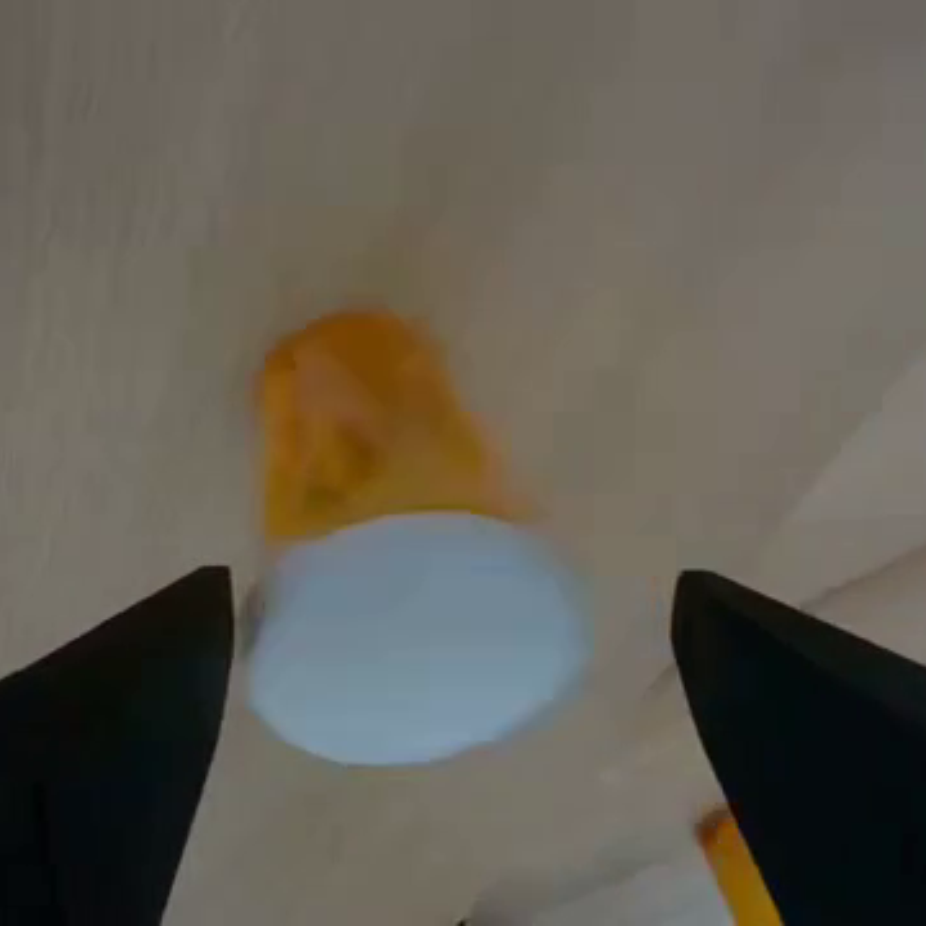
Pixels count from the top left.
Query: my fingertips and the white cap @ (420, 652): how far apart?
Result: That's about 0.8 cm.
